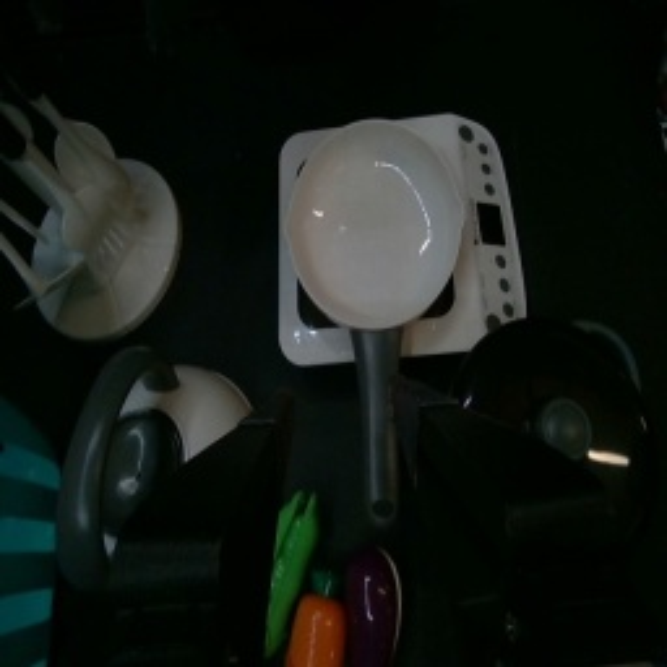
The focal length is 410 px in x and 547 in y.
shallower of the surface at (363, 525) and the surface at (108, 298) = surface at (363, 525)
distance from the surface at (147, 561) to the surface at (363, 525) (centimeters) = 21.9
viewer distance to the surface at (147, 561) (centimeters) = 6.9
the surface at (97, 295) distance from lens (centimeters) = 32.8
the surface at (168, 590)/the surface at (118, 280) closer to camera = surface at (168, 590)
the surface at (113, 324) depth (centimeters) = 32.1
